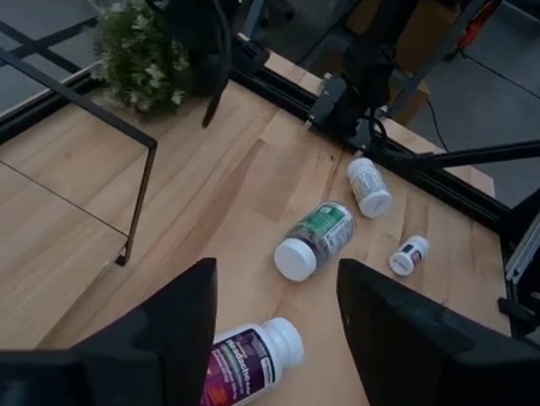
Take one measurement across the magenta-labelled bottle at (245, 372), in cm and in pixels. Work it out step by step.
Actual size: about 6.2 cm
Edges: (227, 331), (256, 397)
Size in pixels = sqrt((256 - 227)^2 + (397 - 331)^2) = 72 px
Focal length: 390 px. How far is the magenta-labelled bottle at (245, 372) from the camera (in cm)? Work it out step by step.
Depth = focal length * actual size / size in pixels = 390 * 6.2 / 72 = 33.6 cm
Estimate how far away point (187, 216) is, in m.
0.497
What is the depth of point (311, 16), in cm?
335.3
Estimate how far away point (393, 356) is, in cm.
7.6
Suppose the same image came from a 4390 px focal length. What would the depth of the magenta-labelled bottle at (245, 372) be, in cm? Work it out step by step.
Depth = focal length * actual size / size in pixels = 4390 * 6.2 / 72 = 378.0 cm
